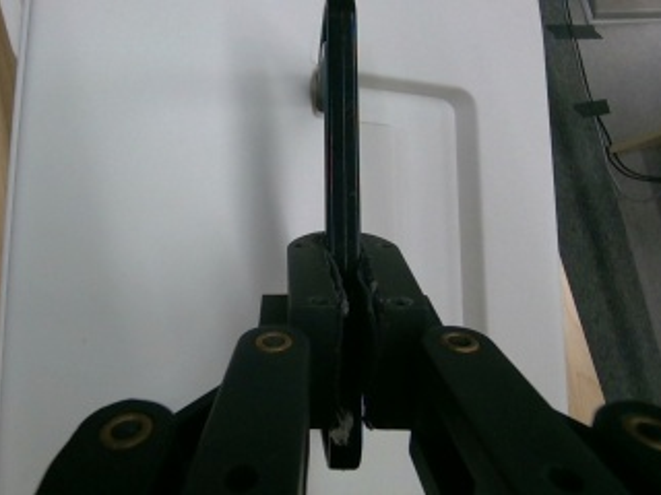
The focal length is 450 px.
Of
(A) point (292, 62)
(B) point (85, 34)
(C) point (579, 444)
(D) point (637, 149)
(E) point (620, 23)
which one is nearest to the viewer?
(C) point (579, 444)

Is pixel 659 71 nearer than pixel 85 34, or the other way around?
pixel 85 34

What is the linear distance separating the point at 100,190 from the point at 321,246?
0.428 ft

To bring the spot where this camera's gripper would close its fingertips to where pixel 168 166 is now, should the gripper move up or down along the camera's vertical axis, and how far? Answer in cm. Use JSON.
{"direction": "up", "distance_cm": 4.6}

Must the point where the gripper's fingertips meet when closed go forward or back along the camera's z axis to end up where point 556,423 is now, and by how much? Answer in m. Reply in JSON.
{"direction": "back", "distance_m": 0.056}

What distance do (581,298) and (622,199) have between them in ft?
1.184

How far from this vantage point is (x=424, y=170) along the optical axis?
0.249 meters

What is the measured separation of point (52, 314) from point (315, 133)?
14.5 cm

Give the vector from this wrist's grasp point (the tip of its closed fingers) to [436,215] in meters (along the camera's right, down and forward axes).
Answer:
(0.056, -0.026, 0.137)

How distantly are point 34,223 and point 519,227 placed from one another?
0.242 metres

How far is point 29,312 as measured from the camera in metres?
0.179

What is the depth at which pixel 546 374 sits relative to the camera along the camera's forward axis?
0.257 meters

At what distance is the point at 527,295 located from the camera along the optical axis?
255 mm

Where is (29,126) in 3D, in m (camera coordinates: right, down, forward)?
(-0.129, -0.052, 0.183)

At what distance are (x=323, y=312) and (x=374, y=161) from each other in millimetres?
173

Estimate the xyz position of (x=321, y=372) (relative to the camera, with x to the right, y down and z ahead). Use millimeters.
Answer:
(-2, 22, 81)

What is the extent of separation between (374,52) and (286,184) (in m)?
0.086

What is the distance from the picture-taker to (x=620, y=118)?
4.724ft

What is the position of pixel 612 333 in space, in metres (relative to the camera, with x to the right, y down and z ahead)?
(0.778, 0.238, 1.285)

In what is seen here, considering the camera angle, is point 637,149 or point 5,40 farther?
point 637,149

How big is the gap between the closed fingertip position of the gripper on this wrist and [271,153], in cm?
12.1

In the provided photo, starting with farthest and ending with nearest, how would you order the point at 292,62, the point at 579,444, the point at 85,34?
the point at 292,62, the point at 85,34, the point at 579,444

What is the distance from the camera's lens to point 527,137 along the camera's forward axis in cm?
25.9

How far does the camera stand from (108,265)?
0.190 m

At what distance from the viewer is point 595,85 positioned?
4.660 feet

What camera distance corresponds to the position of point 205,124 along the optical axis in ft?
0.679

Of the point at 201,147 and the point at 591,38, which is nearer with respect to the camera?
the point at 201,147
